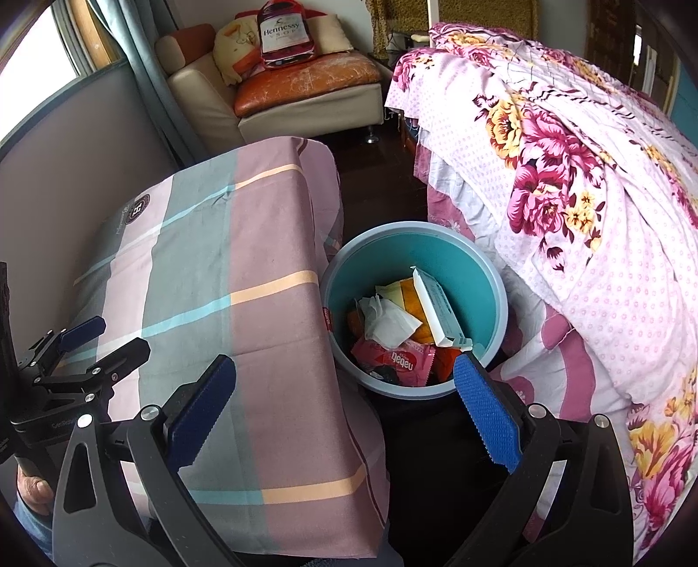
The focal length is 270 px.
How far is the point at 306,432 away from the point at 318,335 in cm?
9.2

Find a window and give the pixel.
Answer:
(39,57)

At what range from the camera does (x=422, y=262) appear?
1.350 ft

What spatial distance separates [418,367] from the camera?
13.38 inches

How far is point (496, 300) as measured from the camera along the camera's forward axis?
0.29 metres

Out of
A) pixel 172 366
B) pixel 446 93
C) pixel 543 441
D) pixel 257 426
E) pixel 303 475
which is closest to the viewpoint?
pixel 543 441

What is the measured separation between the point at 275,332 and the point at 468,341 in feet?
0.88

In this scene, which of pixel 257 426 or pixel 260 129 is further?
pixel 260 129

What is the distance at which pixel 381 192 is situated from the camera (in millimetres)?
1073

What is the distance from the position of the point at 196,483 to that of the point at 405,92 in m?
0.88

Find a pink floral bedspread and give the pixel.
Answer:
(588, 183)

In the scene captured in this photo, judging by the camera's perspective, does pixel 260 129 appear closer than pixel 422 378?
No

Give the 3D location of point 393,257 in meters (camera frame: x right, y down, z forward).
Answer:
(0.075, -0.037, 0.407)

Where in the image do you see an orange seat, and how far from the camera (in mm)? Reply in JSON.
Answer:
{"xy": [305, 78], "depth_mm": 888}

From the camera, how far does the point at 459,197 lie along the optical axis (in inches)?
20.22

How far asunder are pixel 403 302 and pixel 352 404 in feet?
0.58

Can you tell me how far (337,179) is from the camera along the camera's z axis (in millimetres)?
611

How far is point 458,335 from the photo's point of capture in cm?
34.3

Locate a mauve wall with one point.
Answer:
[78, 144]

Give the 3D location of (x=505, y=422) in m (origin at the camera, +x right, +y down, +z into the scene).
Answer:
(0.048, 0.042, 0.062)

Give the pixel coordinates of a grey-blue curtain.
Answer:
(148, 65)

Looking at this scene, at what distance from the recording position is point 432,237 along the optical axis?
36.4 centimetres
